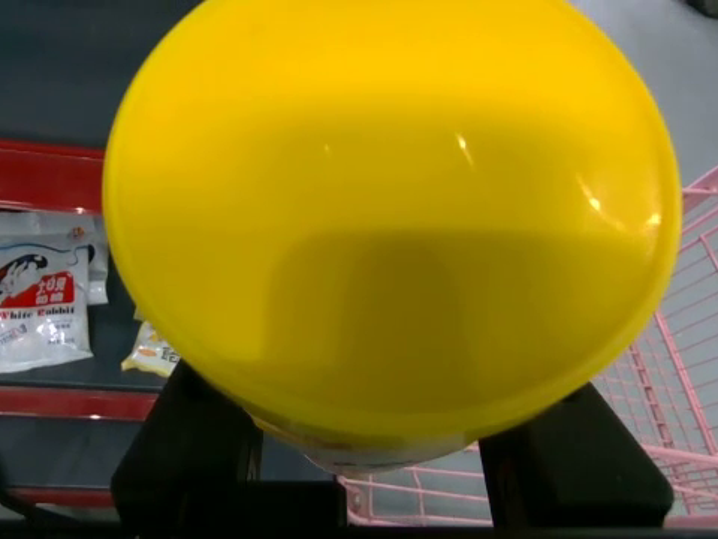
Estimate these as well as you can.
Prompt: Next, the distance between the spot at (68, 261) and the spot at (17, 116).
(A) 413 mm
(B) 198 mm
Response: A

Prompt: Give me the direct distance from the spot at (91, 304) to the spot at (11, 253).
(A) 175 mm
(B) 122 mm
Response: B

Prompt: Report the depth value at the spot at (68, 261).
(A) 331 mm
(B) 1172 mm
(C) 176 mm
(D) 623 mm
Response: D

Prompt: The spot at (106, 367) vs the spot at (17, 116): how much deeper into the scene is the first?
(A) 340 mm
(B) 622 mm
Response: A

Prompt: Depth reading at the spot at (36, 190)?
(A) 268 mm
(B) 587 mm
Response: A

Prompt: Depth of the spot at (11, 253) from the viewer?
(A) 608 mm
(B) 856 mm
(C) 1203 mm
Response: A

